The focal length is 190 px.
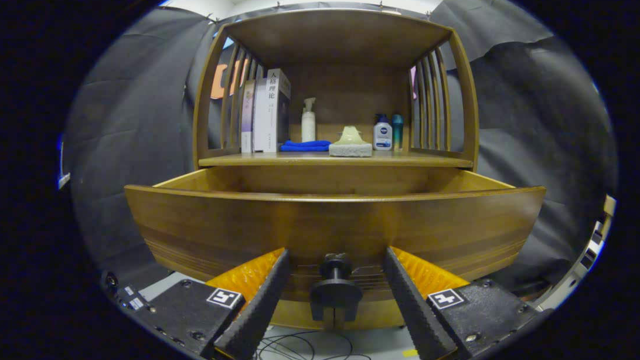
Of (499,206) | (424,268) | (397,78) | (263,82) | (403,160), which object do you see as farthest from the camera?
(397,78)

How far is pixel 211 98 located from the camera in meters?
0.931

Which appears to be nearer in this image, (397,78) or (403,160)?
(403,160)

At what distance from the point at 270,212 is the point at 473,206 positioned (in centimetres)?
17.7

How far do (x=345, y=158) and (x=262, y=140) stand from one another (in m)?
0.280

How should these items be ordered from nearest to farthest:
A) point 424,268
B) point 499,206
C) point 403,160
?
1. point 424,268
2. point 499,206
3. point 403,160

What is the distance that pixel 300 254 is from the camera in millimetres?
148

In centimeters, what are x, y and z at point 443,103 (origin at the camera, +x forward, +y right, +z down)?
(33.6, 28.5, -20.8)

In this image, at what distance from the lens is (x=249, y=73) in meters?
0.471

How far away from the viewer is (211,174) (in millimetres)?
314

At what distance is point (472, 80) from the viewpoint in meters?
0.218

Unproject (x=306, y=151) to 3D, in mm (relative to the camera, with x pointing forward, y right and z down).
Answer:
(483, -35, -84)

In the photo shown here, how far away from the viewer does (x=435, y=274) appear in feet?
0.277

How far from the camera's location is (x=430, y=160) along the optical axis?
0.937 ft

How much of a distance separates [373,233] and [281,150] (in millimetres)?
416

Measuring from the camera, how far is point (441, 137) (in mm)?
401

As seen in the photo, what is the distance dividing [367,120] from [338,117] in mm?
101

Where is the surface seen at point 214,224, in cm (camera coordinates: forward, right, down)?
(14.8, -9.8, 4.7)

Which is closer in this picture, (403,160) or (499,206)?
(499,206)

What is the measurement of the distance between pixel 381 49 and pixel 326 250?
597 millimetres

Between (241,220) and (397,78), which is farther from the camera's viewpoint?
(397,78)

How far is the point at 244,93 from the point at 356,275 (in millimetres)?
547

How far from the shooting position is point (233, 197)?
5.53 inches
